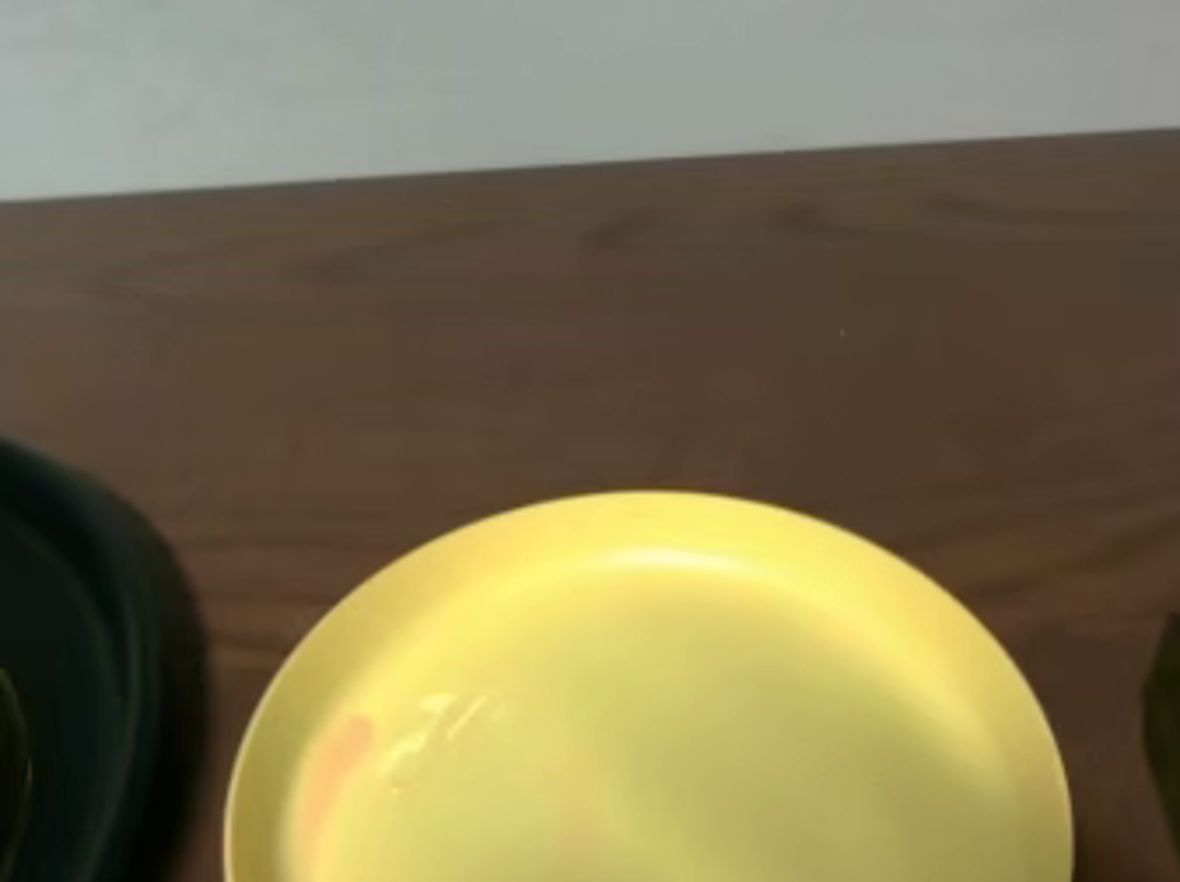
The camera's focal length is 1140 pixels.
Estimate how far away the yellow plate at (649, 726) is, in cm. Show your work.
Actual size: about 18.9 cm
Opposite edges: (253, 721), (1041, 721)
Size in the image = 1041 - 253 = 788 px
Distance = focal length * actual size / size in the image = 1140 * 18.9 / 788 = 27.3 cm
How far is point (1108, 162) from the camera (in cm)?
57.5
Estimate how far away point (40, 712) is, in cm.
30.9
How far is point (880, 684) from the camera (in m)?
0.295
